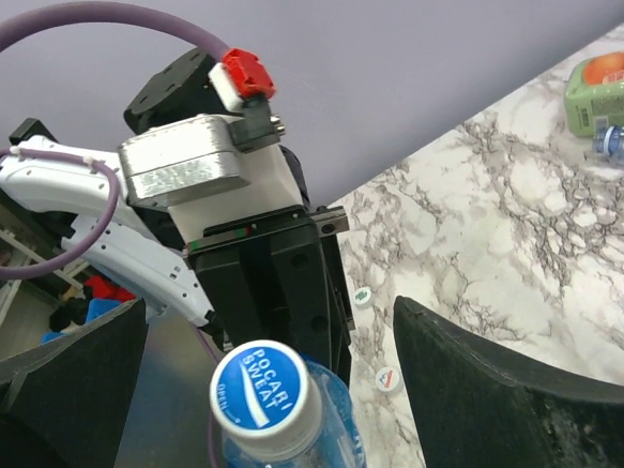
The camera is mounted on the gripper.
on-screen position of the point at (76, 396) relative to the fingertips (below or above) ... below
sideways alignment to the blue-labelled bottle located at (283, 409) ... 0.5 cm right
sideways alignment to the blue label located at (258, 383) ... 0.2 cm left
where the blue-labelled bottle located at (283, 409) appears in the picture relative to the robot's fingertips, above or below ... below
